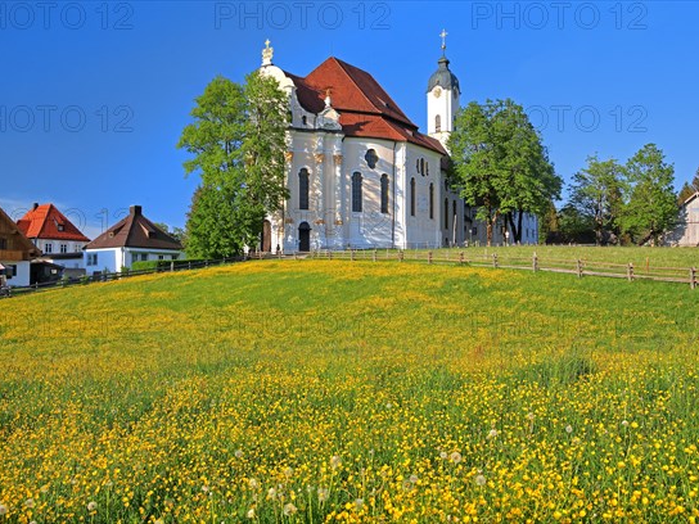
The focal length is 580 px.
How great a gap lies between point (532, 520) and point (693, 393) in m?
5.85

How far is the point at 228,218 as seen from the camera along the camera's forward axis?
161ft

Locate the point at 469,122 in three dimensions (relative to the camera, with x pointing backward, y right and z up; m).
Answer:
(-68.35, 13.99, 16.25)

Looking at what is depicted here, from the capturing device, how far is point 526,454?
7.21 m

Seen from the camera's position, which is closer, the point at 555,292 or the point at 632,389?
the point at 632,389

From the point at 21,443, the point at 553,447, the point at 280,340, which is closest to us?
the point at 553,447

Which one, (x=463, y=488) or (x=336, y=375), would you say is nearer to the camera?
(x=463, y=488)

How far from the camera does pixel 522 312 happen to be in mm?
26028

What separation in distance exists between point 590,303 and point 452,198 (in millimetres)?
49334

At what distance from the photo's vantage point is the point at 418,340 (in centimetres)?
2035

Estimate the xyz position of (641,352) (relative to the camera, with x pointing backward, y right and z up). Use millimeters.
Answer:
(-14465, 7175, -2223)

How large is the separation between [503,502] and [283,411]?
18.3 ft

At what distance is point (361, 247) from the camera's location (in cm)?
5696

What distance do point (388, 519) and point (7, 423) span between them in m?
8.61

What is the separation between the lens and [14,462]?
27.0ft

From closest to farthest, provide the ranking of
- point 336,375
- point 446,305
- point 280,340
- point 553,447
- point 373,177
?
point 553,447
point 336,375
point 280,340
point 446,305
point 373,177

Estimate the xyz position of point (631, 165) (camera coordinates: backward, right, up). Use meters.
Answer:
(-75.25, 36.03, 12.40)

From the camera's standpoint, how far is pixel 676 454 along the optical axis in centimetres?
719

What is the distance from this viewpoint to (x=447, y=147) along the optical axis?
244 ft

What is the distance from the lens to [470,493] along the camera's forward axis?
612 centimetres

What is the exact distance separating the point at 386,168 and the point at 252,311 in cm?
3335

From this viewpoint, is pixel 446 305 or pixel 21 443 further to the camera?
pixel 446 305

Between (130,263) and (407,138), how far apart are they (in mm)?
32525
